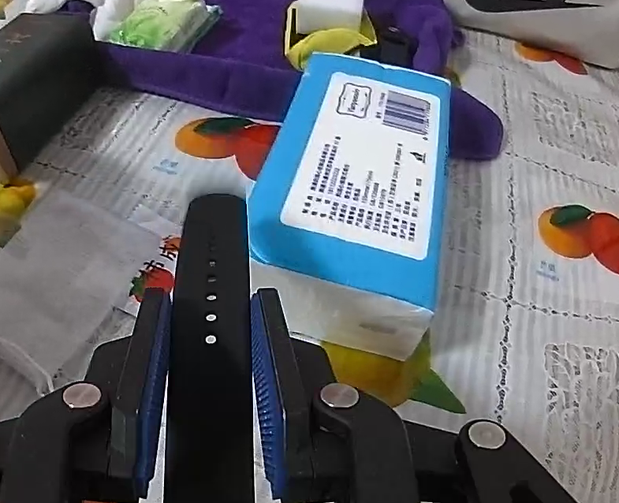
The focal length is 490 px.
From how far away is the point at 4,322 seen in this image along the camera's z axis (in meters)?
0.217

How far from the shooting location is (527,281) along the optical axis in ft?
0.866

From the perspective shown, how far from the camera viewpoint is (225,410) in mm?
105

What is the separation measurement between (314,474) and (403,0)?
0.434 metres

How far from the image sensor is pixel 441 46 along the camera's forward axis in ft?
1.152

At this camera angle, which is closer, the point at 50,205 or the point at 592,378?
the point at 592,378

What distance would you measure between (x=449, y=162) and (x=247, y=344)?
243 millimetres

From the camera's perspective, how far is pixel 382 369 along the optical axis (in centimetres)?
22.7

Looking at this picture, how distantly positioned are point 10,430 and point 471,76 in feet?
1.347

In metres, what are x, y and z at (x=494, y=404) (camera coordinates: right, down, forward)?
(0.093, 0.076, 0.219)

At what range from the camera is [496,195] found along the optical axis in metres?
0.302

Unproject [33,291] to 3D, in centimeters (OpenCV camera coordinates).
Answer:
(-14.6, 2.6, 23.0)

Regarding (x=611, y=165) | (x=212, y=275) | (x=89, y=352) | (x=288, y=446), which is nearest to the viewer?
(x=288, y=446)

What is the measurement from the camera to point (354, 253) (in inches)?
7.73

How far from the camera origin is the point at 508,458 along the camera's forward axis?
0.070m

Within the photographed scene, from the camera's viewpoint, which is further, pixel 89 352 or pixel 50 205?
pixel 50 205

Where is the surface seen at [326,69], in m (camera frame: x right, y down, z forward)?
(0.012, -0.104, 0.267)

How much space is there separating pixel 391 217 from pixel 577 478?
164 mm

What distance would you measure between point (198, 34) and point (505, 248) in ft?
0.948

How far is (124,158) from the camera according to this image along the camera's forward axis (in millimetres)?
297

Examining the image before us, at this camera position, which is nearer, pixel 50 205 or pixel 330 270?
pixel 330 270

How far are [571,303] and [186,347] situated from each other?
233 mm

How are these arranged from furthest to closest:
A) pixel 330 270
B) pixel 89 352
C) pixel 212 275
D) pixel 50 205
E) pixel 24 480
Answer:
1. pixel 50 205
2. pixel 89 352
3. pixel 330 270
4. pixel 212 275
5. pixel 24 480
